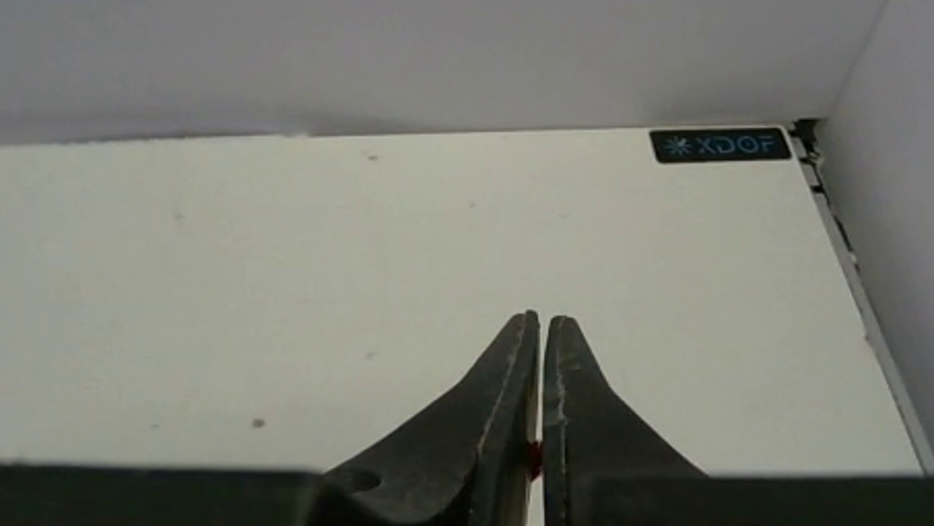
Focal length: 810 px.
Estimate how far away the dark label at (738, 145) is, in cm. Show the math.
Actual size ≈ 10.9 cm
Edge pixels: (654, 145), (788, 145)
Apparent size = 788 − 654 = 134 px
Distance from the camera = focal length × actual size ÷ apparent size = 810 × 10.9 ÷ 134 = 65.9 cm
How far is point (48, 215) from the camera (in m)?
0.520
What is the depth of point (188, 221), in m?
0.530
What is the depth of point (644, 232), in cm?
57.2
